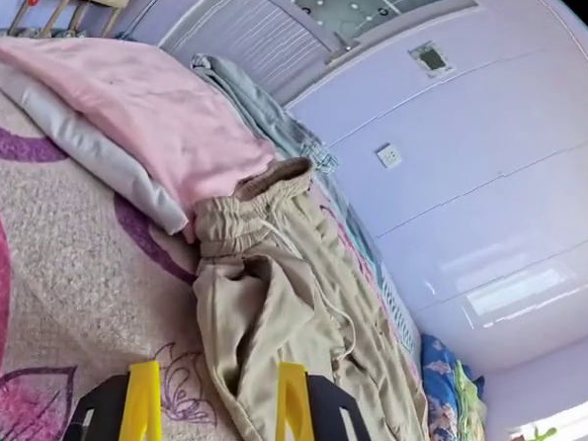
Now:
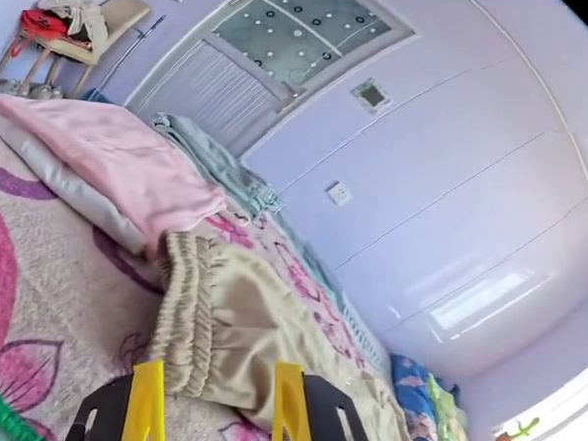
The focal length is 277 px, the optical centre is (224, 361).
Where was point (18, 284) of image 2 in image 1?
[12, 289]
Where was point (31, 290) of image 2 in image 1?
[29, 296]
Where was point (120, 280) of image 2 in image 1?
[150, 271]
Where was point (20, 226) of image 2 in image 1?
[14, 204]
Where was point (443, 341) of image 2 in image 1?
[475, 328]
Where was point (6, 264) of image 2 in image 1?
out of view
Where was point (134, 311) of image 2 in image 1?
[169, 314]
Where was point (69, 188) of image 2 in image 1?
[83, 145]
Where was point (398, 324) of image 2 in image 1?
[433, 303]
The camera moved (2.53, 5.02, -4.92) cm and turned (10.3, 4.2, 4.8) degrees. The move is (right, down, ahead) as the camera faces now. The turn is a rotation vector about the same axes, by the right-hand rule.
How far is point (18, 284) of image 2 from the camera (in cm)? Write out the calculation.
Match in image 1: (12, 289)
Lens distortion: too large to triangulate
Depth ≈ 16.8 cm
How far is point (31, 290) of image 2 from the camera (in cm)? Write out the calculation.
Match in image 1: (29, 296)
Lens distortion: too large to triangulate
Depth ≈ 17.4 cm
